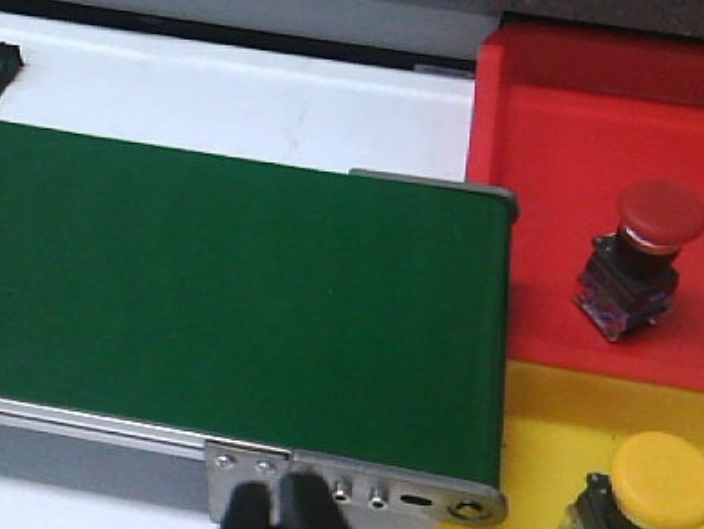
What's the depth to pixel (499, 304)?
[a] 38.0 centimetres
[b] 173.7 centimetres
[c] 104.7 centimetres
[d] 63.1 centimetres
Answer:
[a]
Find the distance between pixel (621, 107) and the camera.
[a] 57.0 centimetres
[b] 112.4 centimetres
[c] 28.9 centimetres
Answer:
[a]
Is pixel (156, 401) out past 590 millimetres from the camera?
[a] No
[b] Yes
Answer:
[a]
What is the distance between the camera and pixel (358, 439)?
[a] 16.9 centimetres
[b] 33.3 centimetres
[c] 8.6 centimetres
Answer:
[b]
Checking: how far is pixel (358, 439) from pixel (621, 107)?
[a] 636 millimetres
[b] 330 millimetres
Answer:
[b]
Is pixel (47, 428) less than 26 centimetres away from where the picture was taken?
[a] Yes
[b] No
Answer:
[b]
